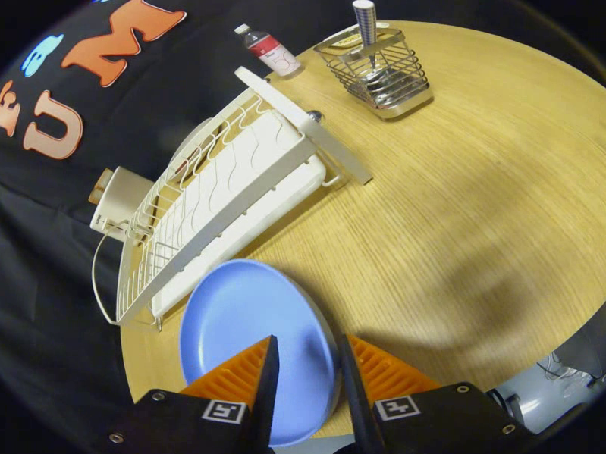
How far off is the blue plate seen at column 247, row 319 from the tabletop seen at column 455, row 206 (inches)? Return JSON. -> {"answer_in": 8.0}
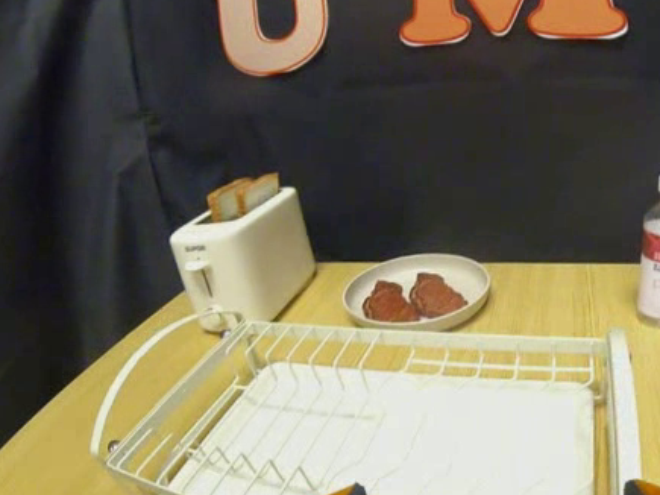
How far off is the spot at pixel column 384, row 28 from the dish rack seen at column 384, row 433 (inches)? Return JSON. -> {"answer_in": 26.7}
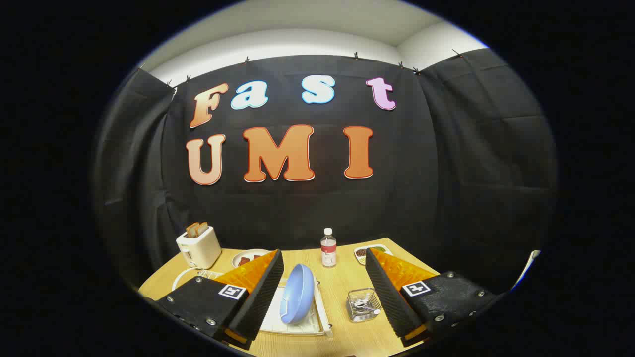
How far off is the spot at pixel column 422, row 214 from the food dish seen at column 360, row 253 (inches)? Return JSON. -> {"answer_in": 18.8}
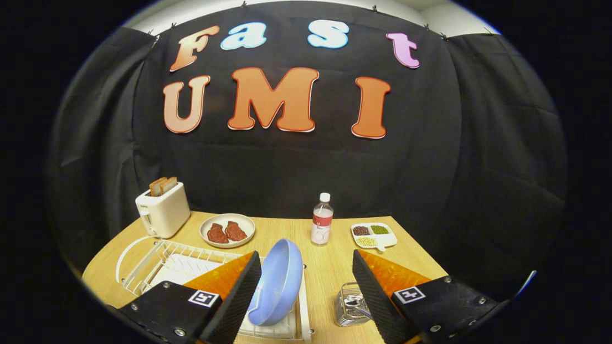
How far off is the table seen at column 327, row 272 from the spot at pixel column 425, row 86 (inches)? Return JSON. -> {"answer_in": 37.3}
